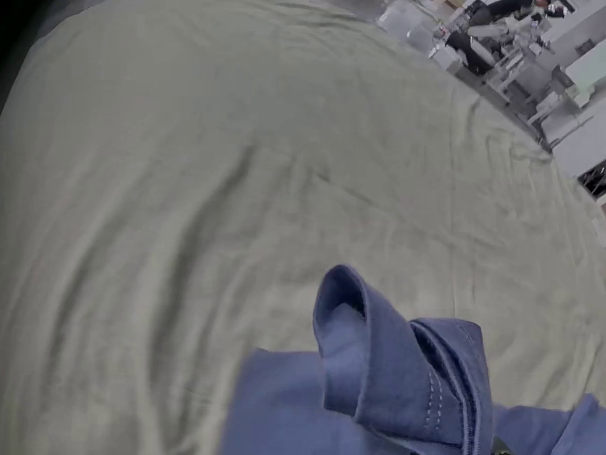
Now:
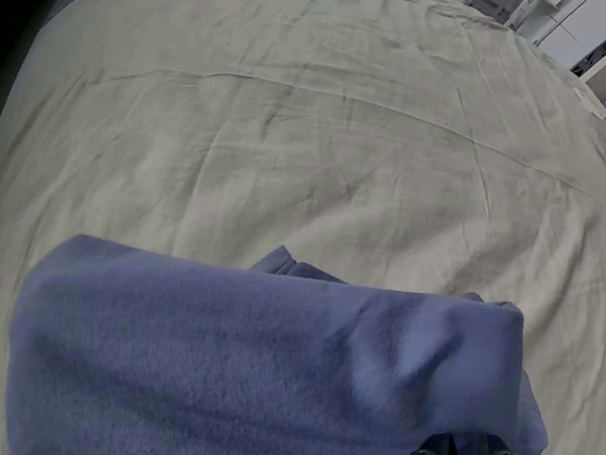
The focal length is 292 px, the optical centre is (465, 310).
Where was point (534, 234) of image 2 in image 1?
[572, 360]
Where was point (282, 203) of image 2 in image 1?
[489, 345]
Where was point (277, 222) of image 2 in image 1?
[489, 355]
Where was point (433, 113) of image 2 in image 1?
[530, 280]
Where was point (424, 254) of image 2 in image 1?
[536, 374]
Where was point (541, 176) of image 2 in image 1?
[575, 319]
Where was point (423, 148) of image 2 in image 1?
[530, 310]
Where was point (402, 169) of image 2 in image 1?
[525, 326]
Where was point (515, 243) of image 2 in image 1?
[565, 366]
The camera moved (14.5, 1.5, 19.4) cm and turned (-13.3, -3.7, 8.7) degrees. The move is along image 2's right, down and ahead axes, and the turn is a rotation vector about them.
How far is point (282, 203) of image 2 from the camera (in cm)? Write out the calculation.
Match in image 1: (489, 345)
Lens distortion: too large to triangulate
Depth ≈ 12.8 cm
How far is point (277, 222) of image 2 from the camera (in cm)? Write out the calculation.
Match in image 1: (489, 355)
Lens distortion: too large to triangulate
Depth ≈ 12.5 cm
